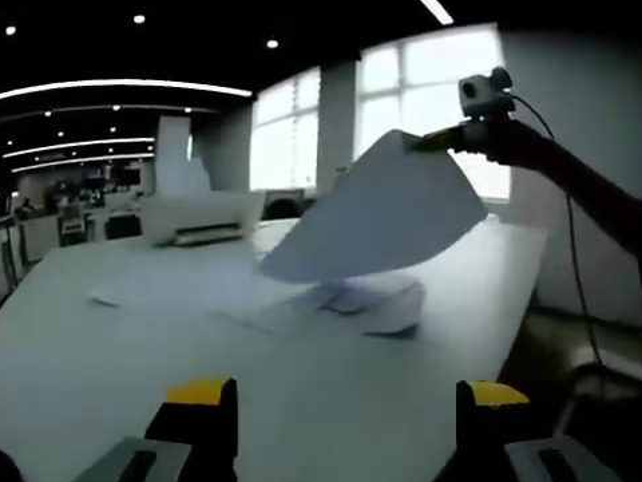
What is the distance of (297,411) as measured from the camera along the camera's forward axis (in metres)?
0.179

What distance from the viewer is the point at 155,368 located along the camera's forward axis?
0.210 meters

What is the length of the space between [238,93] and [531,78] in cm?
412.6

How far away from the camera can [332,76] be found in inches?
128.29

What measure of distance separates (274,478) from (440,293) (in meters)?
0.379

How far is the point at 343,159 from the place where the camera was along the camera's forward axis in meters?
3.280

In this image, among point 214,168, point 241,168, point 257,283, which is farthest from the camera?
point 214,168

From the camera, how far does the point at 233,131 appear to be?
16.884 feet

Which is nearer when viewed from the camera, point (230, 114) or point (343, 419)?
point (343, 419)

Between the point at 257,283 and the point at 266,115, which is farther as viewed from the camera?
the point at 266,115

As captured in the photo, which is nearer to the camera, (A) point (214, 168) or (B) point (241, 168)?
(B) point (241, 168)

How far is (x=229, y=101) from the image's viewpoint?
5118 mm

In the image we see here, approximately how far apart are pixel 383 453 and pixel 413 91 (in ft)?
10.010

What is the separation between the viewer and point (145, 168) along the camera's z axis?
5133 mm

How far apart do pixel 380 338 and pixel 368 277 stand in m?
0.218

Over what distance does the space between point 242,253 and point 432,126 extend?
244.4 cm

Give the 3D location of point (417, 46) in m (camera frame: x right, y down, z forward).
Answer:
(0.989, -2.106, 2.373)

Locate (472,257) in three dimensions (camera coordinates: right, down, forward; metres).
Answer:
(0.400, 0.041, 0.669)

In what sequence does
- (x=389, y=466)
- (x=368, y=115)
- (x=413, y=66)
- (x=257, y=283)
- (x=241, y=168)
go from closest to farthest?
(x=389, y=466) < (x=257, y=283) < (x=413, y=66) < (x=368, y=115) < (x=241, y=168)

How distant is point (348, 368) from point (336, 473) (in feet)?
0.374

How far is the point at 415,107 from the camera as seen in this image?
2534 millimetres

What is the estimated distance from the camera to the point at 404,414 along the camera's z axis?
0.564 feet

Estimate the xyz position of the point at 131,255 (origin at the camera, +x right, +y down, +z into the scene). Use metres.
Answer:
(-0.513, 0.032, 0.638)
